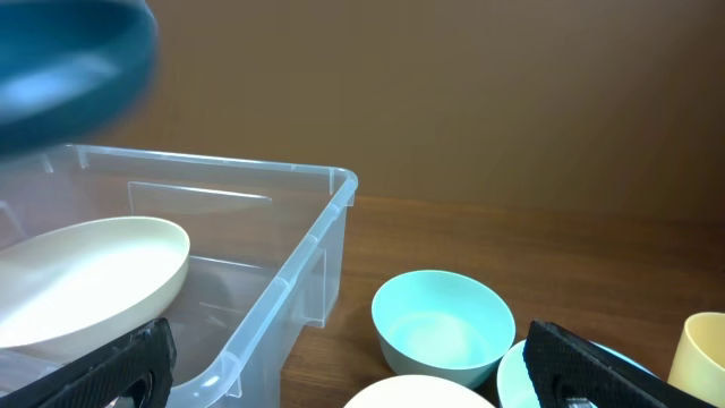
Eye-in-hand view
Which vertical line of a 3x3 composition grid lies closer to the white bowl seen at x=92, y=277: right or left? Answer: Left.
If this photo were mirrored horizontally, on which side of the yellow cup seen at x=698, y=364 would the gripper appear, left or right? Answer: Right.
